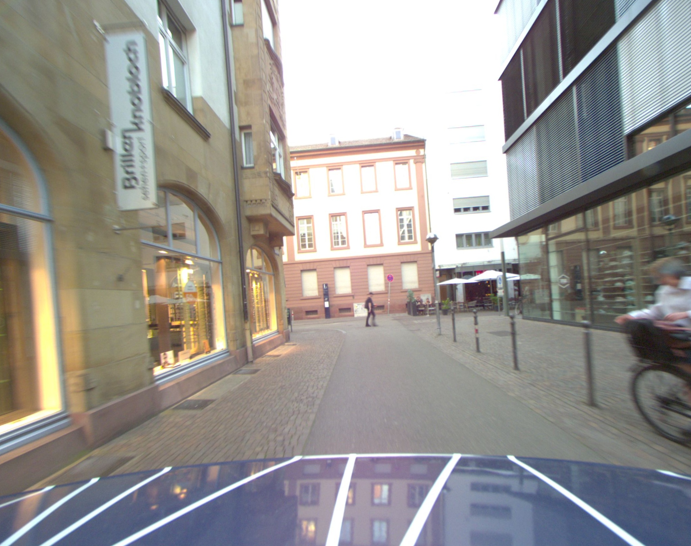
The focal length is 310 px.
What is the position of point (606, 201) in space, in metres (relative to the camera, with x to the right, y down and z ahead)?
(7.19, -1.95, 8.50)

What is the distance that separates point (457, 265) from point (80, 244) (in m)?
24.1

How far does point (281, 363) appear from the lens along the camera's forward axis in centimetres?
817

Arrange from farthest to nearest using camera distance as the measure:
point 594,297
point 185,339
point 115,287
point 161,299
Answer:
point 594,297 → point 185,339 → point 161,299 → point 115,287

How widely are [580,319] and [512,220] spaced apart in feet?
17.8

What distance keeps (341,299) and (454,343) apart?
16141 millimetres

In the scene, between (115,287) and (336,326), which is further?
(336,326)

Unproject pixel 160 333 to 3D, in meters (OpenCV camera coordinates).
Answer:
(-3.22, 1.06, 5.42)

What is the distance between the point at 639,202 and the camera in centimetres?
790

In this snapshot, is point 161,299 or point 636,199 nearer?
point 161,299

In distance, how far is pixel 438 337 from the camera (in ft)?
36.4

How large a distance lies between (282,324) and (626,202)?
1094 centimetres

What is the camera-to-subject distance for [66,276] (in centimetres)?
332

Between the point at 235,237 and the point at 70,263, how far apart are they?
4.50 metres

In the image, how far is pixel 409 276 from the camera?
2493 cm

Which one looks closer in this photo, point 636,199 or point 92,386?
point 92,386

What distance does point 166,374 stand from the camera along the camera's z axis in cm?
524

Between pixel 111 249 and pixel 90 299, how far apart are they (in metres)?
0.71

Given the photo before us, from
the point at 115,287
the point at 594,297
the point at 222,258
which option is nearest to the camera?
the point at 115,287

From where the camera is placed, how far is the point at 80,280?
3472 mm

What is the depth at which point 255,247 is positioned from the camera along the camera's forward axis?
9259mm

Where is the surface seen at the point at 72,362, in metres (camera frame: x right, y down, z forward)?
(-2.87, 0.95, 3.26)

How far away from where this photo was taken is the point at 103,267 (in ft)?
12.5
